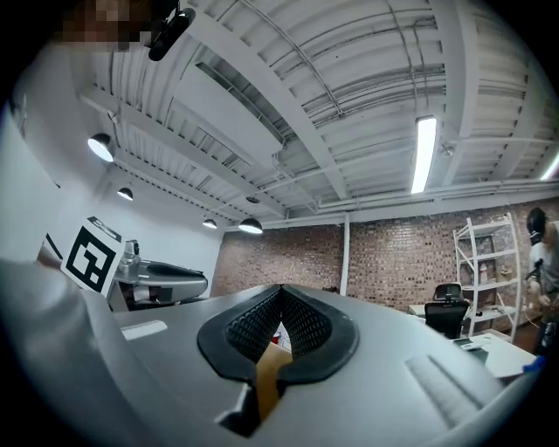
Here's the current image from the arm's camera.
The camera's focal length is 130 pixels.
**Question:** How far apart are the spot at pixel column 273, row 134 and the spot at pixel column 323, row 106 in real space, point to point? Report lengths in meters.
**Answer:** 0.69

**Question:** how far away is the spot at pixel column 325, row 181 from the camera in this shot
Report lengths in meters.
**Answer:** 2.50

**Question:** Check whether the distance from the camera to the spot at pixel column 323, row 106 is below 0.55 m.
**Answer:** No

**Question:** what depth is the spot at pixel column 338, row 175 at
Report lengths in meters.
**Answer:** 2.11

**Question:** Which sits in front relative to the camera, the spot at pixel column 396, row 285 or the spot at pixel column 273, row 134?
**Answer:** spot at pixel column 273, row 134

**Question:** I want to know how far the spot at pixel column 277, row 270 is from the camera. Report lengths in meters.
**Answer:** 3.47

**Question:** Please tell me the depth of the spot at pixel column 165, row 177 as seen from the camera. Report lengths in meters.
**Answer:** 2.93

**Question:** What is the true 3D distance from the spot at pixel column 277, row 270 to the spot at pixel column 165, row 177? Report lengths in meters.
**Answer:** 4.14

